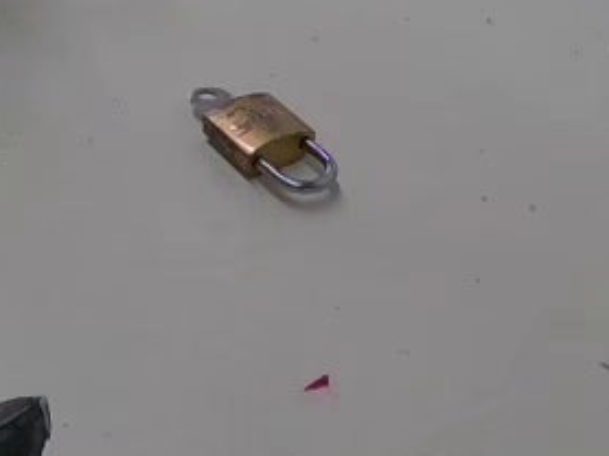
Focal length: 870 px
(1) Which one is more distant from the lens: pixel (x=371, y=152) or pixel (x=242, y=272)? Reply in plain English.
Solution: Pixel (x=371, y=152) is farther.
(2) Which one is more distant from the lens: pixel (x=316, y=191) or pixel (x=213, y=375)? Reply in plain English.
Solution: Pixel (x=316, y=191) is farther.
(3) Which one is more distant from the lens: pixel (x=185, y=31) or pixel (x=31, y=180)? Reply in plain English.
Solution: Pixel (x=185, y=31) is farther.
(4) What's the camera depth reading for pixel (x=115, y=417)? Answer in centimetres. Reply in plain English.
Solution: The camera is 18.0 cm from pixel (x=115, y=417).
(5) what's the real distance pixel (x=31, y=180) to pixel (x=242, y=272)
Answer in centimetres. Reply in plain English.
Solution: That's roughly 6.5 cm.
